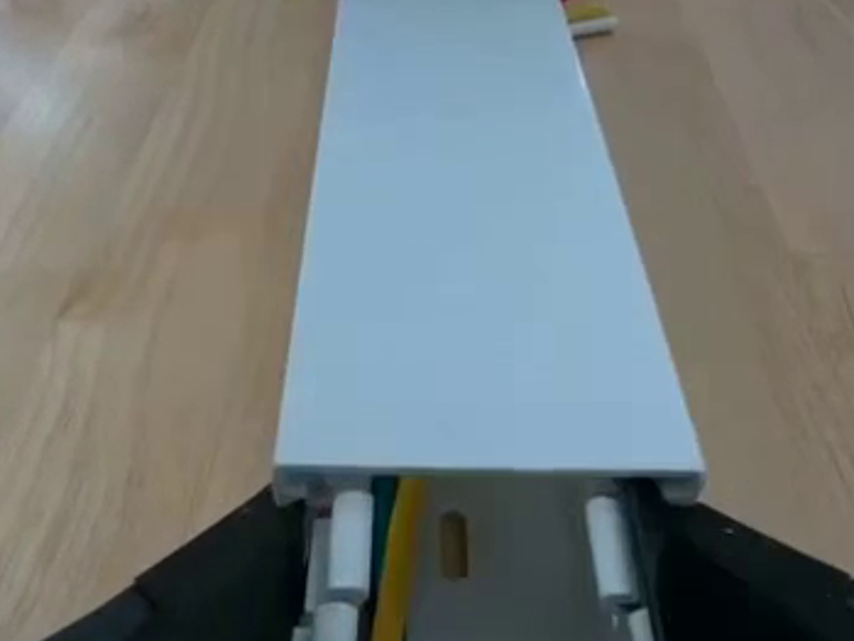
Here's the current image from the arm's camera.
(1) Q: in the gripper's frame, how should the end effector translate to align with the smooth white lid at <485, 223>?
A) right by 3 mm, then up by 36 mm B) right by 3 mm, then down by 36 mm
Solution: A) right by 3 mm, then up by 36 mm
